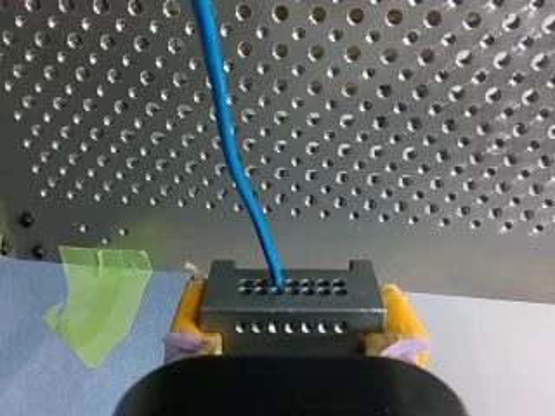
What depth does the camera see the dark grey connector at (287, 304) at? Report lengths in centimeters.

12 cm from the camera.

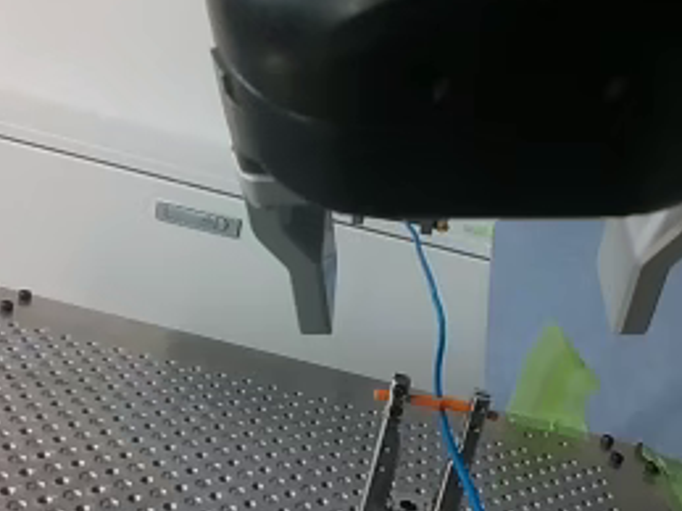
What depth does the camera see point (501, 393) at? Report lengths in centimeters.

87 cm from the camera.

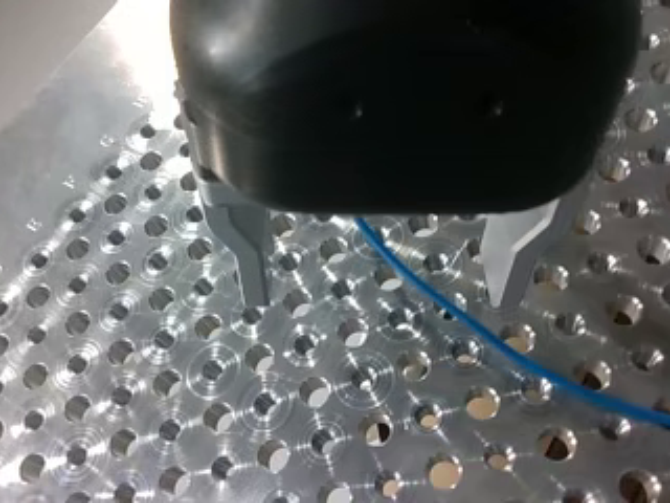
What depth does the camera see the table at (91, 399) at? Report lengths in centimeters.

19 cm from the camera.

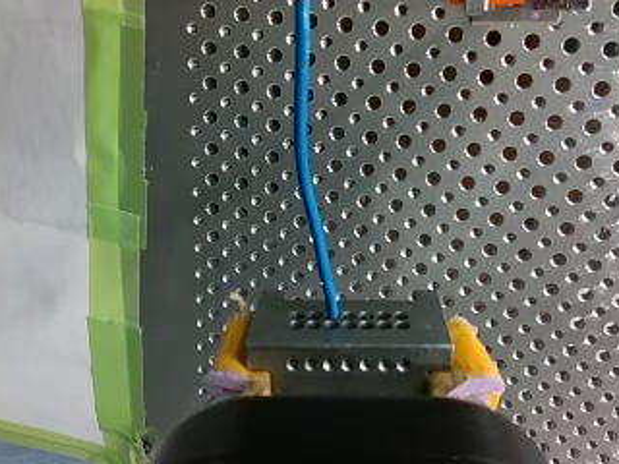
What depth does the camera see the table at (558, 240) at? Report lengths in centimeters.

33 cm from the camera.

